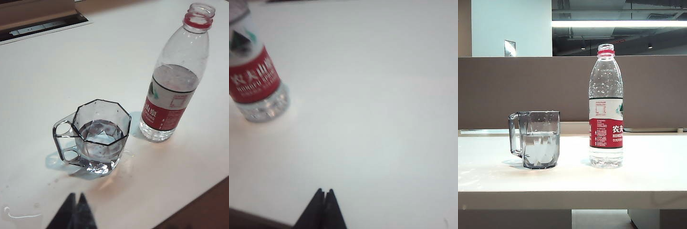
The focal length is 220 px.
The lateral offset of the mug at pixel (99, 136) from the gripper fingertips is 0.4 inches right.
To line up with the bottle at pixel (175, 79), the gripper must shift right.
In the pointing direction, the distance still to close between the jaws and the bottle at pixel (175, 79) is 8.7 inches.
